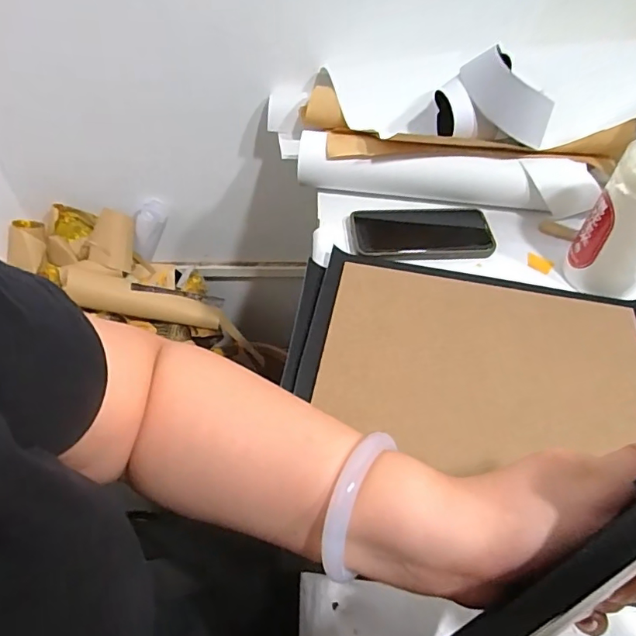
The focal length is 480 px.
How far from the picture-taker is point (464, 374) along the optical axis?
1.452 ft

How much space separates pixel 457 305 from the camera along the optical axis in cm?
48.9

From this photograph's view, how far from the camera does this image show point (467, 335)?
1.529 feet

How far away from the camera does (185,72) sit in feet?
2.222

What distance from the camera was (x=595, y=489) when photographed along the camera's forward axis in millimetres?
227

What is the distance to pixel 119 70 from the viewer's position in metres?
0.672

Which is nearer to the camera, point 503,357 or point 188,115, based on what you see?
point 503,357

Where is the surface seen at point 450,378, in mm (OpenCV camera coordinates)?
(121, 55, 441)

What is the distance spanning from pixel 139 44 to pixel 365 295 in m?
0.458

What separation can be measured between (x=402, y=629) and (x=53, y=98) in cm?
79.6

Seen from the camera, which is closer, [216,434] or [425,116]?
[216,434]

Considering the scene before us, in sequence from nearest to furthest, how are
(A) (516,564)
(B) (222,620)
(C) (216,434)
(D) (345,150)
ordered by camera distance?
(A) (516,564)
(C) (216,434)
(B) (222,620)
(D) (345,150)

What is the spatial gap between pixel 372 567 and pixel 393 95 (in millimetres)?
676

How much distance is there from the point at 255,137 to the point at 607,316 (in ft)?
1.852

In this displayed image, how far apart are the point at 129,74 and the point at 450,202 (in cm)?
47.7

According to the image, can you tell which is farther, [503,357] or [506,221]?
[506,221]

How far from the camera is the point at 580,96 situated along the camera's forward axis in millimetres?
614

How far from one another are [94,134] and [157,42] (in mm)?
212

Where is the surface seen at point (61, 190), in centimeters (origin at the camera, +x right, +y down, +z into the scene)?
(-44.1, -22.0, 83.2)

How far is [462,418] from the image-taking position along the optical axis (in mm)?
415

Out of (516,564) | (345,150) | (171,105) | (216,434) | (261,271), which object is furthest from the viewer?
(261,271)

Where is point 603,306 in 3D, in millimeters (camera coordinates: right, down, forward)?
(293, -12, 496)

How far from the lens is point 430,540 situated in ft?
0.767
